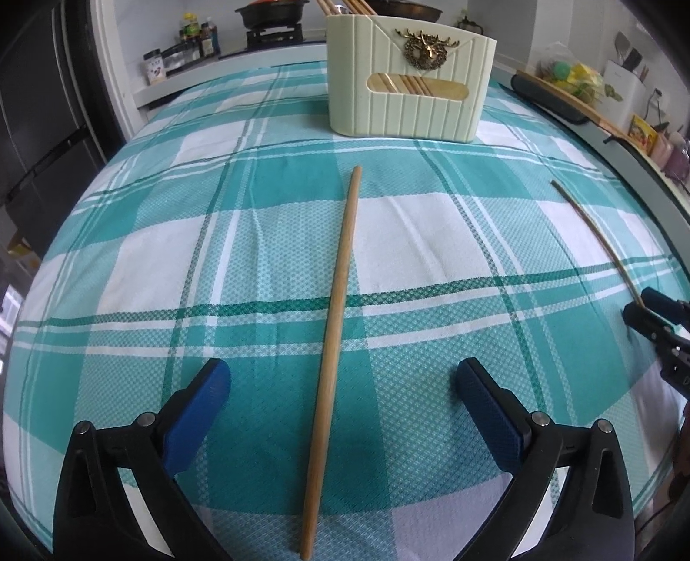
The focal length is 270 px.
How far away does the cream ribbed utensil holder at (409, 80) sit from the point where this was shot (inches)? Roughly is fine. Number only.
7
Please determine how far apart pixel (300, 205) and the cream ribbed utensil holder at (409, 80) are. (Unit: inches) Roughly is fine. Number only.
6
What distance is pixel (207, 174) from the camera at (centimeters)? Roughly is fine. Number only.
20
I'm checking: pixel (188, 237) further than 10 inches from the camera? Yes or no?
no
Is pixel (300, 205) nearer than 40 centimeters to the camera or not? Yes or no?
yes
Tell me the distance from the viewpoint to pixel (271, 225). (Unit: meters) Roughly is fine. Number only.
0.16
